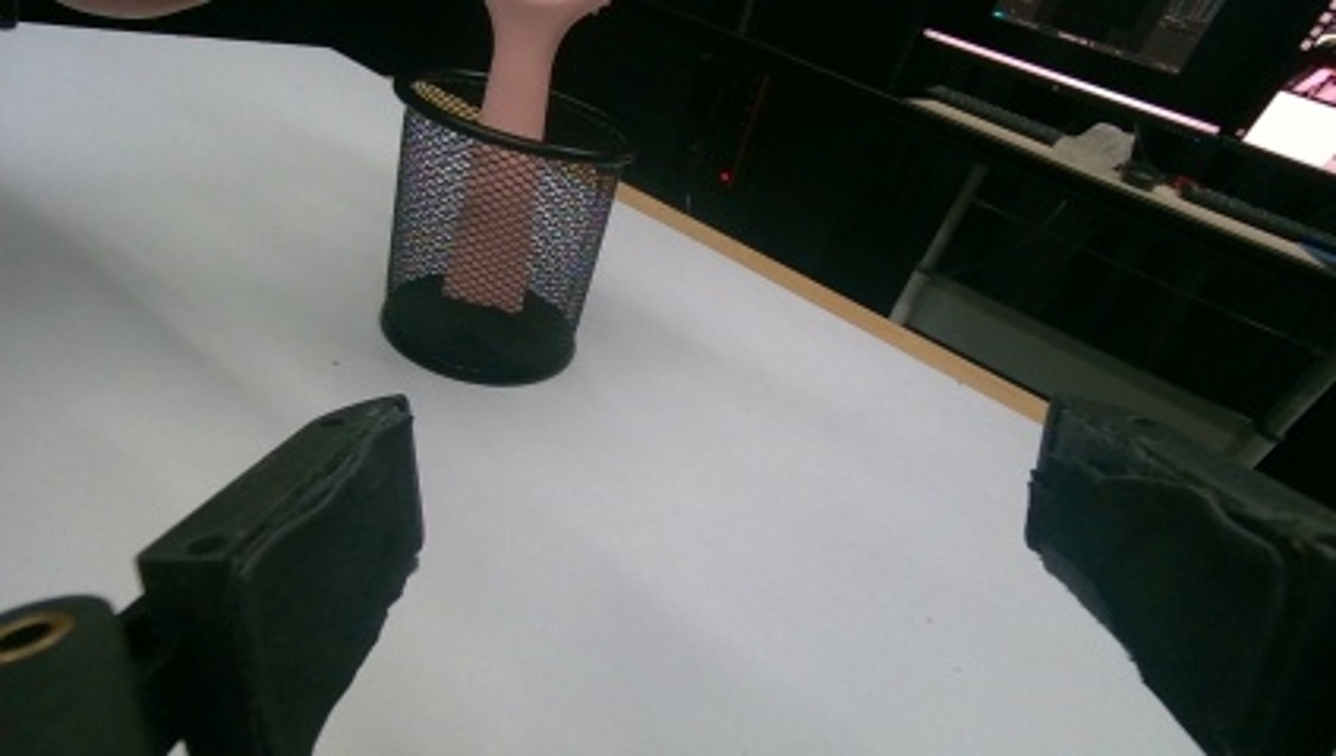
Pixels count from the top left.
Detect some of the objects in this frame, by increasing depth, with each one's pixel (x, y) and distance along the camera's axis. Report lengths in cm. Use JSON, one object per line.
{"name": "black mesh pen holder", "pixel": [496, 244], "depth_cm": 24.5}
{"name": "pink hairbrush", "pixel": [489, 266], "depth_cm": 24.9}
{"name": "black keyboard", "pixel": [1202, 196], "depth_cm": 123.3}
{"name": "monitor", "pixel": [1208, 67], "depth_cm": 127.7}
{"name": "black keyboard", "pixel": [1038, 130], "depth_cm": 129.5}

